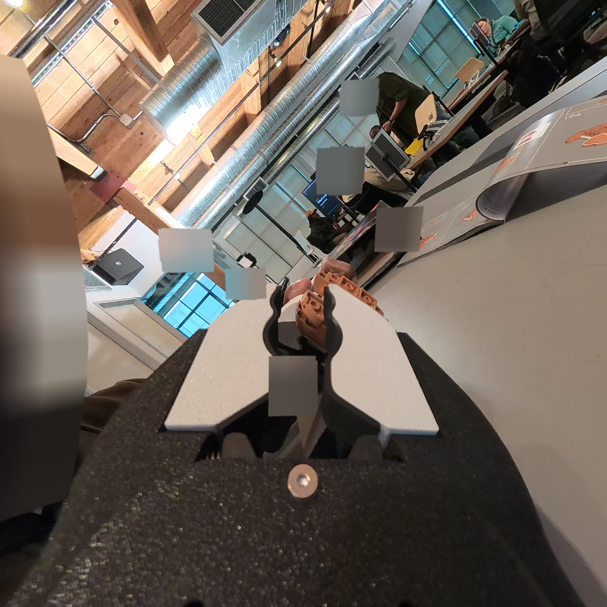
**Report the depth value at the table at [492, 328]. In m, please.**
0.214 meters

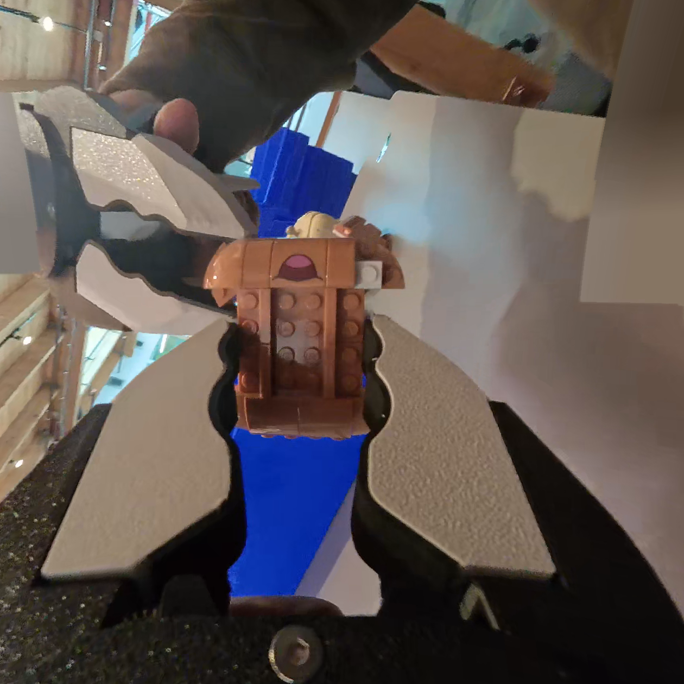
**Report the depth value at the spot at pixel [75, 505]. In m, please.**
0.066 meters

